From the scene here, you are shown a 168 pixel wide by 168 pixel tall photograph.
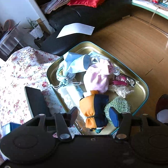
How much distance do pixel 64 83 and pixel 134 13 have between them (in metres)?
1.394

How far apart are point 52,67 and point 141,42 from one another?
0.792 meters

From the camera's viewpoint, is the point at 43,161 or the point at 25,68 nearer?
the point at 43,161

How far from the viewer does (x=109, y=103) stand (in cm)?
19.3

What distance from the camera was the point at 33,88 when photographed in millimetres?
282

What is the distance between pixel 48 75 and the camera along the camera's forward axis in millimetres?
312

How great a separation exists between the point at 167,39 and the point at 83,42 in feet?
3.070

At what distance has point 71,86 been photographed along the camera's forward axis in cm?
26.2

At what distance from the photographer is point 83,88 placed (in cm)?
26.1

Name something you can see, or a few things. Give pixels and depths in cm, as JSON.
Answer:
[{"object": "pale blue drawstring pouch", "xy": [70, 67], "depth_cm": 23.1}, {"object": "gold tray", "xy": [140, 93], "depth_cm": 21.1}]

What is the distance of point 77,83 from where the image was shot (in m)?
0.267

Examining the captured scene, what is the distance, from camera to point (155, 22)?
0.745 meters

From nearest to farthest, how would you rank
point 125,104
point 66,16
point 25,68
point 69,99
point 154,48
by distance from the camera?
point 125,104, point 69,99, point 25,68, point 154,48, point 66,16

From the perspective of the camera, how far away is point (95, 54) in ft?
0.942

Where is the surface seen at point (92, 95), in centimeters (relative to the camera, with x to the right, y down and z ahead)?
(1.7, 2.4, 19.6)

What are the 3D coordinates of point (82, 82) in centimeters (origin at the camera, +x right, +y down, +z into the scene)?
(-0.4, -0.4, 28.0)

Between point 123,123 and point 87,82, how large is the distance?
0.152 metres

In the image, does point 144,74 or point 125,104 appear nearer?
point 125,104
